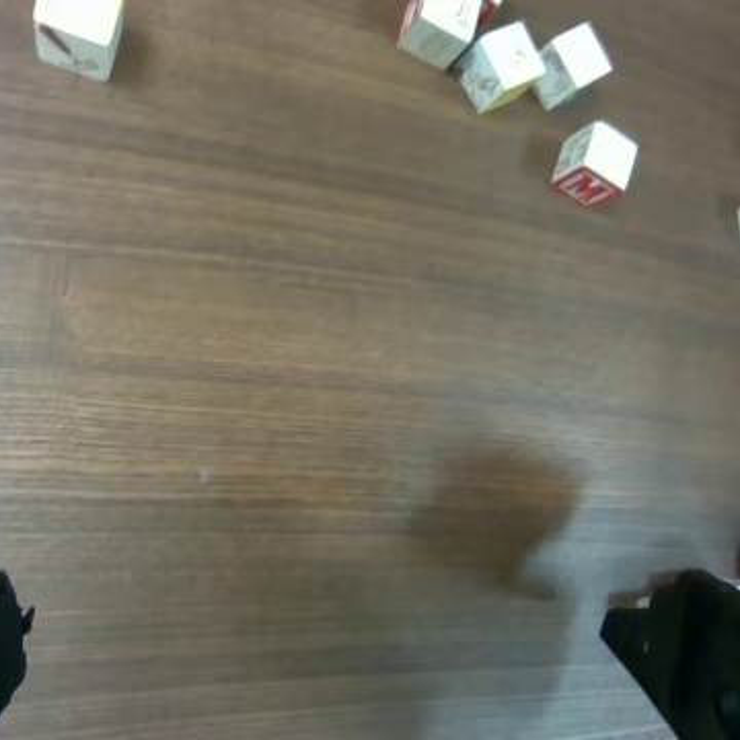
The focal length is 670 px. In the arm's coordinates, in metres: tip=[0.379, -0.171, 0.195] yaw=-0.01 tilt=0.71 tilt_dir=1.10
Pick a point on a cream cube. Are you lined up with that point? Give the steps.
Cream cube: pixel (79, 50)
Spot straight below the gripper: (170, 521)
Offset right in the picture ≈ -0.051 m
Offset up in the picture ≈ 0.198 m
Picture right, in the arm's axes = (cos(yaw), sin(yaw)) = (cos(-0.01), sin(-0.01)) = (1.000, -0.010)
Picture up, in the arm's axes = (-sin(yaw), cos(yaw)) = (0.010, 1.000)
Move = offset right * picture right + offset up * picture up = -0.051 * (1.000, -0.010) + 0.198 * (0.010, 1.000) = (-0.049, 0.199) m
Goal = tip + move = (0.379, -0.171) + (-0.049, 0.199) = (0.330, 0.028) m
Length of the move = sqrt((-0.049)^2 + 0.199^2) = 0.205 m
Lined up (within 0.02 m)? 0.205 >= 0.02, so no
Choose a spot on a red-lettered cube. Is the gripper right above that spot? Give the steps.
Red-lettered cube: pixel (599, 153)
Spot straight below the gripper: (170, 521)
Offset right in the picture ≈ 0.214 m
Offset up in the picture ≈ 0.196 m
Picture right, in the arm's axes = (cos(yaw), sin(yaw)) = (cos(-0.01), sin(-0.01)) = (1.000, -0.010)
Picture up, in the arm's axes = (-sin(yaw), cos(yaw)) = (0.010, 1.000)
Move = offset right * picture right + offset up * picture up = 0.214 * (1.000, -0.010) + 0.196 * (0.010, 1.000) = (0.216, 0.194) m
Goal = tip + move = (0.379, -0.171) + (0.216, 0.194) = (0.595, 0.023) m
Length of the move = sqrt(0.216^2 + 0.194^2) = 0.290 m
Lined up (within 0.02 m)? 0.290 >= 0.02, so no
